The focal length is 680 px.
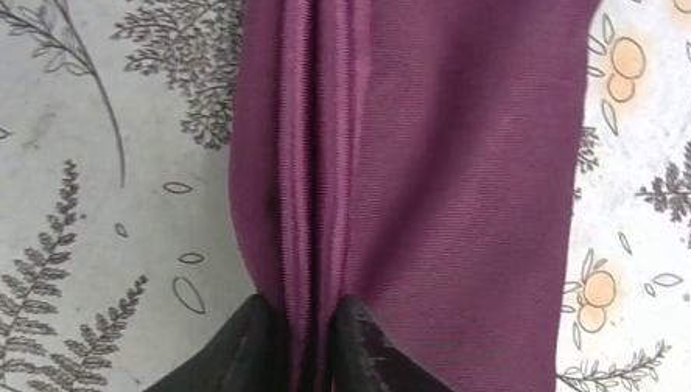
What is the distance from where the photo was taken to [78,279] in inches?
5.39

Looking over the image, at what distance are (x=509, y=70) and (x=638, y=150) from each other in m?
0.050

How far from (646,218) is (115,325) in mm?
137

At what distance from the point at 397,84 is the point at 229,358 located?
0.244 ft

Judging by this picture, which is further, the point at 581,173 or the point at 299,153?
the point at 581,173

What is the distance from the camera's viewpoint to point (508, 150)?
0.157 meters

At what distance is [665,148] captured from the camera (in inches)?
7.23

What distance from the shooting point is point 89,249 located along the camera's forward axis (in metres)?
0.137

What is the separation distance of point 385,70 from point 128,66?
0.054 meters

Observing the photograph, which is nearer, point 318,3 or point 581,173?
point 318,3

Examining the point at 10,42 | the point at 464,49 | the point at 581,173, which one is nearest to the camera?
the point at 10,42

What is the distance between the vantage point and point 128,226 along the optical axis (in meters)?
0.140

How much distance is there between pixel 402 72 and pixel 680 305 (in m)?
0.105

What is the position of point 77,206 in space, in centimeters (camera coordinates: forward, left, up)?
(13.6, 5.6, -0.2)

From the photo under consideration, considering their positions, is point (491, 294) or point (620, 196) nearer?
point (491, 294)

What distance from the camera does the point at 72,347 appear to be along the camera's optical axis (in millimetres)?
137

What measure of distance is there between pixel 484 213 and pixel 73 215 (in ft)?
0.295

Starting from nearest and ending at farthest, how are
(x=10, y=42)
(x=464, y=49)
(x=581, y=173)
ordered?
(x=10, y=42) → (x=464, y=49) → (x=581, y=173)

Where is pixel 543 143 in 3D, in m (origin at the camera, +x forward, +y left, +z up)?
(0.162, -0.046, 0.012)

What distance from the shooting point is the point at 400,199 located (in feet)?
0.497

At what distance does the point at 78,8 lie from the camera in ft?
0.442

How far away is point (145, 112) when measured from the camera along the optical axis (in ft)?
0.459

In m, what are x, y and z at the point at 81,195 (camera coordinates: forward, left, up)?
(0.136, 0.055, 0.000)
